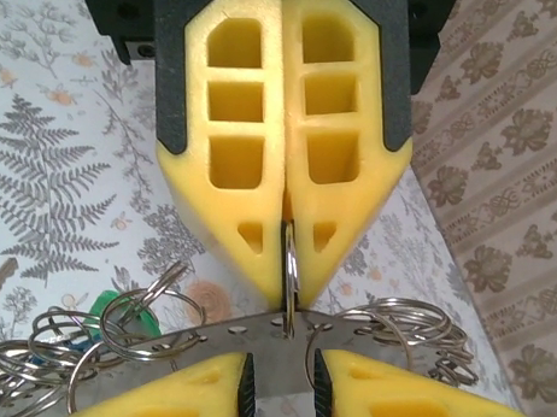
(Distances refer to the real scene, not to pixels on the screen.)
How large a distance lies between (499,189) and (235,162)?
640 mm

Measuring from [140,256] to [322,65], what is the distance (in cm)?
29.5

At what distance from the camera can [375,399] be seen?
71 mm

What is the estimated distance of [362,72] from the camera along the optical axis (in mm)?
94

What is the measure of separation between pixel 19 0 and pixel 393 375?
484 millimetres

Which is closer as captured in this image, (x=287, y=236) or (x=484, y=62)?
(x=287, y=236)

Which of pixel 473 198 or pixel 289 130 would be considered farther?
pixel 473 198

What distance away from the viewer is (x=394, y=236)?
1.932ft

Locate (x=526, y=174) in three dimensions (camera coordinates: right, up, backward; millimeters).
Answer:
(333, 46, -627)

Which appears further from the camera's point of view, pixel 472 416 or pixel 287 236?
pixel 287 236

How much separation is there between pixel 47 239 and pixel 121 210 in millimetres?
63

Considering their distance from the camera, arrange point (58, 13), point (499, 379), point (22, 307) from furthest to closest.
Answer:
1. point (499, 379)
2. point (58, 13)
3. point (22, 307)

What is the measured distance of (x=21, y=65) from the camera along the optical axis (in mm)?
386

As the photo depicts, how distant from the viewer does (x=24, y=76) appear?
38.2 centimetres

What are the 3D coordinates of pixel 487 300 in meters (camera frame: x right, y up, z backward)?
(0.285, -0.125, -0.641)

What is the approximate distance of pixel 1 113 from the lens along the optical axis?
0.35 m

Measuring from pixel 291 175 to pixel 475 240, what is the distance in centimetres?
64.3

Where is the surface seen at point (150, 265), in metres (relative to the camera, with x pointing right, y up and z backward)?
(-0.097, -0.043, -0.358)

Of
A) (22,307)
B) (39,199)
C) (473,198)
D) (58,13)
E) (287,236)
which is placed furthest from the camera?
(473,198)

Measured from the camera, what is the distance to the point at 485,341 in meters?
0.58

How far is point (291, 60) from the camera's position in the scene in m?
0.09

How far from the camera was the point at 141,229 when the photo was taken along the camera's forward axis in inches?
14.61

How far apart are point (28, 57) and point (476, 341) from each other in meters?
0.57
